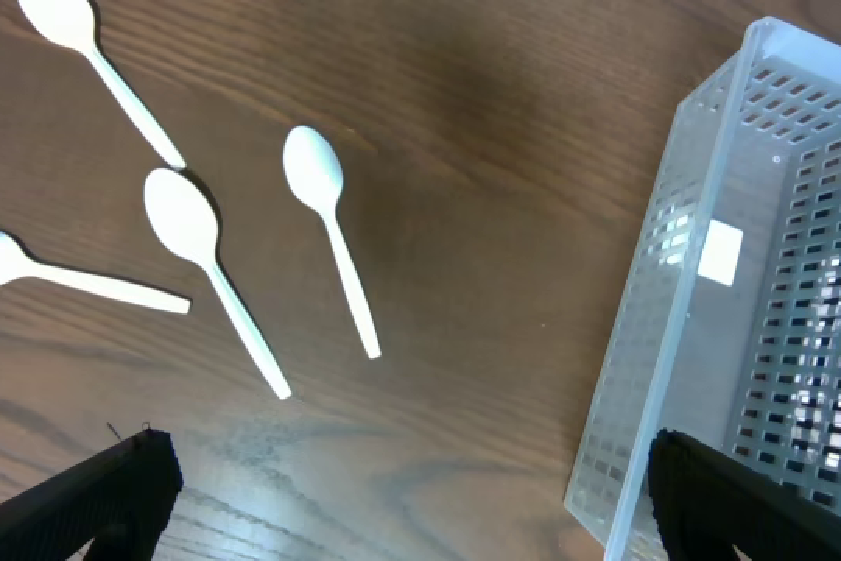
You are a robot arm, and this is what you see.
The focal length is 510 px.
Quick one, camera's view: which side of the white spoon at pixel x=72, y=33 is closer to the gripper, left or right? right
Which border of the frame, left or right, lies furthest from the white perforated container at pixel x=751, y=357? left
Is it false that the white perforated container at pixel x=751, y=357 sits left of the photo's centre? yes
